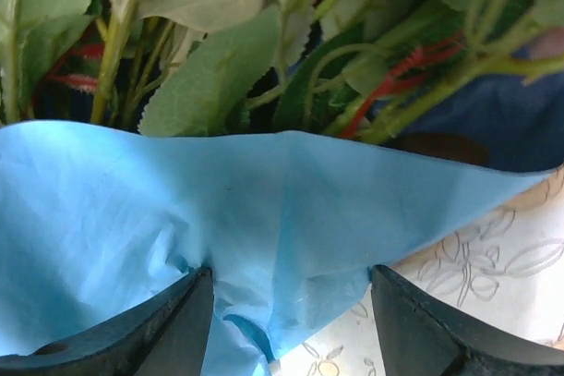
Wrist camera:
vertically in the picture, does the stem at x=117, y=37 go down or up to reach the crinkled blue paper at x=63, y=214?
Answer:
down
Based on the image, should the gripper go left or right to retreat from the crinkled blue paper at x=63, y=214?
Answer:
right
To open up space between the gripper and the stem at x=117, y=37, which way should the gripper move sideways?
Answer:
right
